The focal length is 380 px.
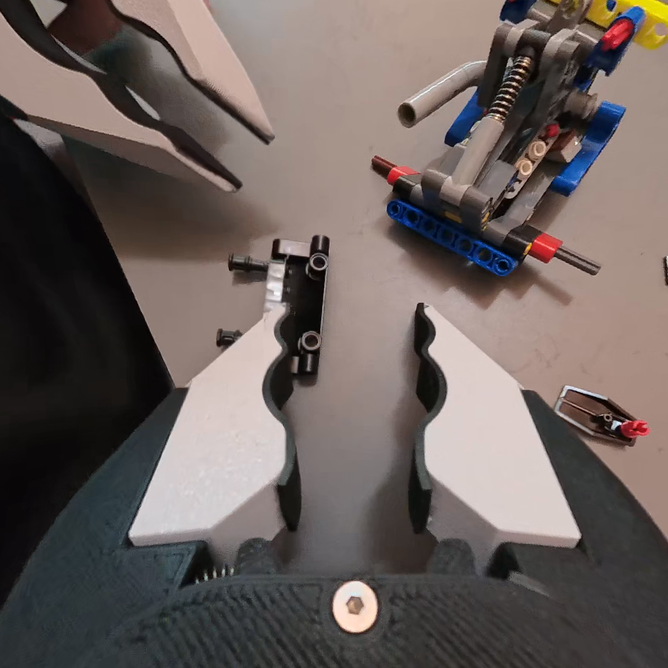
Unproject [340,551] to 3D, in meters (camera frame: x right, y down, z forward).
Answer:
(0.003, 0.079, 0.136)

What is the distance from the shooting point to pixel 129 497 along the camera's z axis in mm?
69

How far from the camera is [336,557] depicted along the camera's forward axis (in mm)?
135

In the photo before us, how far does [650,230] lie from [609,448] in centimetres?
9.1

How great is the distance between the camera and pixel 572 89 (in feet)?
0.40

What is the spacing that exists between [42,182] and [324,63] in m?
0.15

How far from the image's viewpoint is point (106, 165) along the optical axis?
0.19 metres

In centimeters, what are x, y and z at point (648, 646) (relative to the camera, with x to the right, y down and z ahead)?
(4.1, 4.1, 4.6)

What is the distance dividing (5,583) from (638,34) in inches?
10.37

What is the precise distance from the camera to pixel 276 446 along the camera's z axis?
0.08 m

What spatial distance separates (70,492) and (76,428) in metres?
0.02

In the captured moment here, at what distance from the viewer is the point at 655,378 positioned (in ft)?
0.45

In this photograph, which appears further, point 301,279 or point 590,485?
point 301,279

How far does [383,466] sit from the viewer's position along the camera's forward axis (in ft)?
0.46

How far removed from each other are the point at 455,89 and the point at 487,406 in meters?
0.11

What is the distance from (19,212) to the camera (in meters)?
0.19

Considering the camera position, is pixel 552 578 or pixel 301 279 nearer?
pixel 552 578

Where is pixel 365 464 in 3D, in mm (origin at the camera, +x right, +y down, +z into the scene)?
(13, 49, 142)

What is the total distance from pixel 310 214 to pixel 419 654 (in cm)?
15.8

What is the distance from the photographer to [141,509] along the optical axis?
2.63 inches
